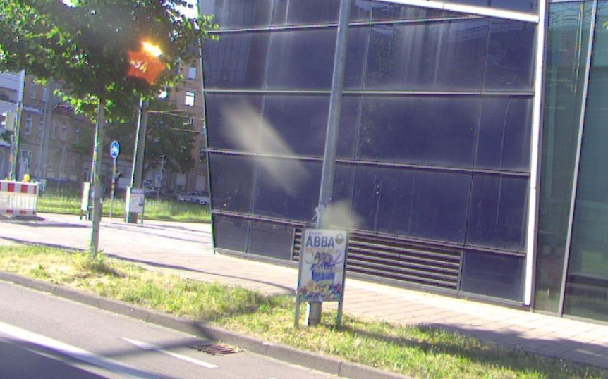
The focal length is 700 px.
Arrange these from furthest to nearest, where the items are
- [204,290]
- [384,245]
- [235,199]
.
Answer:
1. [235,199]
2. [384,245]
3. [204,290]

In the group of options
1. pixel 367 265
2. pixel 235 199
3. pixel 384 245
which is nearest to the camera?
pixel 367 265

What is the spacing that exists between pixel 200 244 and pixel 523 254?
33.5 feet

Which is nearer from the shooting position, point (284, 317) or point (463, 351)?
point (463, 351)

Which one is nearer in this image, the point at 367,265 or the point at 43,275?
the point at 43,275

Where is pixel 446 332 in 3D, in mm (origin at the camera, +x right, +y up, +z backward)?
(1833, -1782, -8764)

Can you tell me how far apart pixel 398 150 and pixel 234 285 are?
4.13 m

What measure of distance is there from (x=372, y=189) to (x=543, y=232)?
364 cm

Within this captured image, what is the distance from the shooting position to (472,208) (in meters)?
12.3

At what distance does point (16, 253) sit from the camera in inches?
532

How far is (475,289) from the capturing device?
1211 cm

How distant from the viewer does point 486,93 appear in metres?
12.3

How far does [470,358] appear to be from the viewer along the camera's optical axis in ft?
25.1

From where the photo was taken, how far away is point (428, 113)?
42.8 feet

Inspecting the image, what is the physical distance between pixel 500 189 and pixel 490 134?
98cm

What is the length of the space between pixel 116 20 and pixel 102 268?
373 centimetres

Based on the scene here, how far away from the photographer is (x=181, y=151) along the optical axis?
263 feet

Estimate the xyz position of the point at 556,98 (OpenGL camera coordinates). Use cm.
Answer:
(433, 153, -1158)

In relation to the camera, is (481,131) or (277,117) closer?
(481,131)

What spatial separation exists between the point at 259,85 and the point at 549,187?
721 centimetres

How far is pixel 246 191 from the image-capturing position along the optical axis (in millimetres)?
16002

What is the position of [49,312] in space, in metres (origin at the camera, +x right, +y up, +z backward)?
(-3.03, -1.46, -9.01)

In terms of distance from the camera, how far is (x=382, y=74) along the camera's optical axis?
45.4 feet
